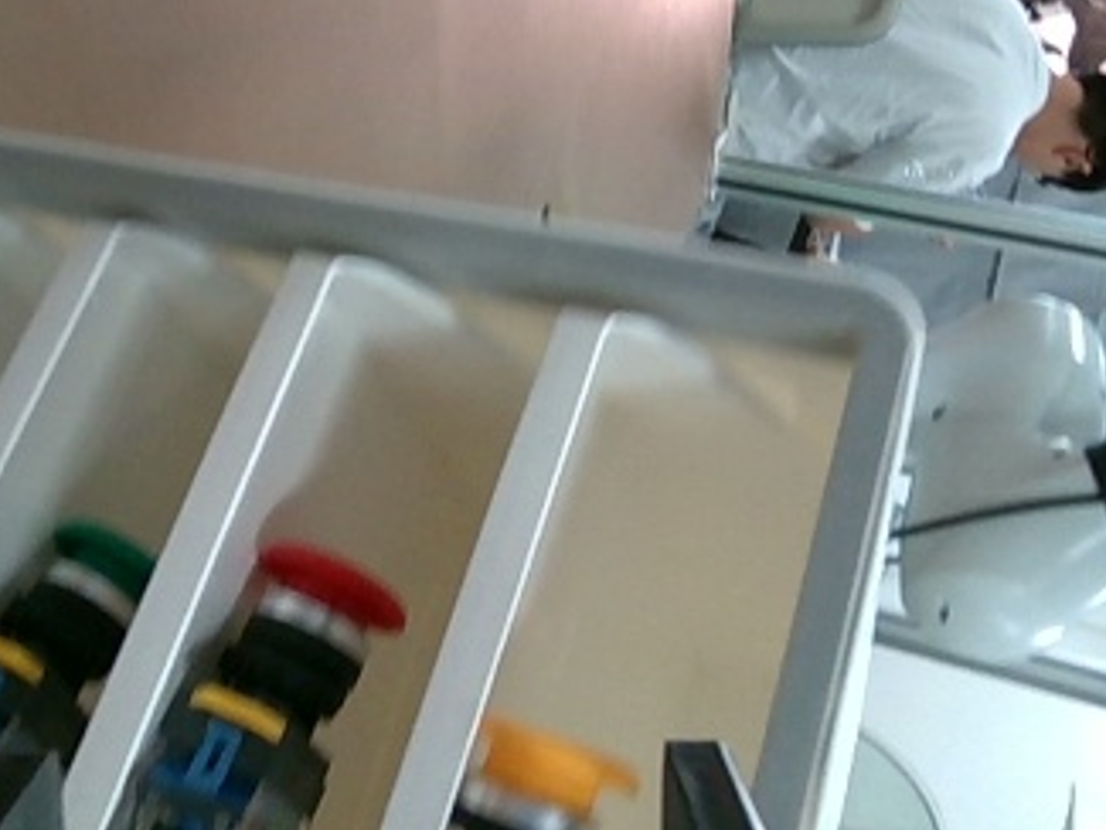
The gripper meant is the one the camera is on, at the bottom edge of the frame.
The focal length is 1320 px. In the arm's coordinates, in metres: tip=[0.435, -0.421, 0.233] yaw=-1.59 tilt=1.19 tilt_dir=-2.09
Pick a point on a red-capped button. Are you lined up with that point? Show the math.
Red-capped button: at (314, 573)
Spot straight below the gripper: left of the picture
Gap right in the picture ≈ 0.096 m
Gap up in the picture ≈ -0.069 m
Picture right, in the arm's axes = (cos(yaw), sin(yaw)) = (cos(-1.59), sin(-1.59)) = (-0.019, -1.000)
Picture up, in the arm's axes = (-sin(yaw), cos(yaw)) = (1.000, -0.019)
Move = gap right * picture right + gap up * picture up = 0.096 * (-0.019, -1.000) + (-0.069) * (1.000, -0.019) = (-0.071, -0.095) m
New position = tip + move = (0.435, -0.421) + (-0.071, -0.095) = (0.364, -0.516) m
Length of the move = sqrt((-0.071)^2 + (-0.095)^2) = 0.119 m
Lined up (within 0.02 m)? 0.119 >= 0.02, so no
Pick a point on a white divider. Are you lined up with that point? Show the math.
White divider: at (103, 413)
Spot straight below the gripper: left of the picture
Gap right in the picture ≈ 0.123 m
Gap up in the picture ≈ -0.065 m
Picture right, in the arm's axes = (cos(yaw), sin(yaw)) = (cos(-1.59), sin(-1.59)) = (-0.019, -1.000)
Picture up, in the arm's axes = (-sin(yaw), cos(yaw)) = (1.000, -0.019)
Move = gap right * picture right + gap up * picture up = 0.123 * (-0.019, -1.000) + (-0.065) * (1.000, -0.019) = (-0.067, -0.122) m
New position = tip + move = (0.435, -0.421) + (-0.067, -0.122) = (0.368, -0.543) m
Length of the move = sqrt((-0.067)^2 + (-0.122)^2) = 0.139 m
Lined up (within 0.02 m)? 0.139 >= 0.02, so no
